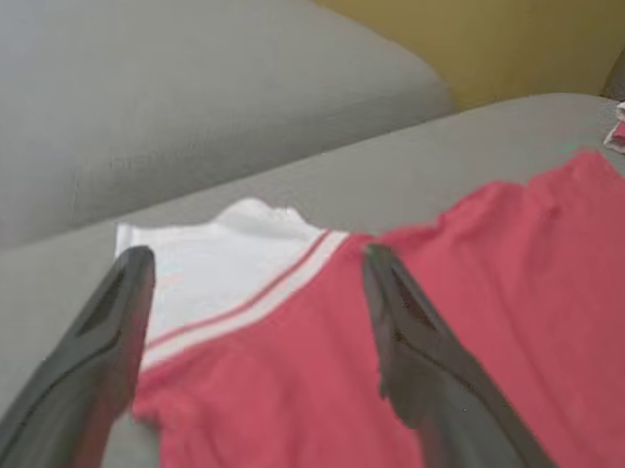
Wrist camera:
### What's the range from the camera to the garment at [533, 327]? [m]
0.298

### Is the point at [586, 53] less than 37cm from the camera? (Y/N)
N.

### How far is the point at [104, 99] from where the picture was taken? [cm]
51.1

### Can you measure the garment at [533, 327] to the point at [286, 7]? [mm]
643

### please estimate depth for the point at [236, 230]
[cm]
32.6

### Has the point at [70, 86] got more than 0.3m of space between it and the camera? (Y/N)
Y.

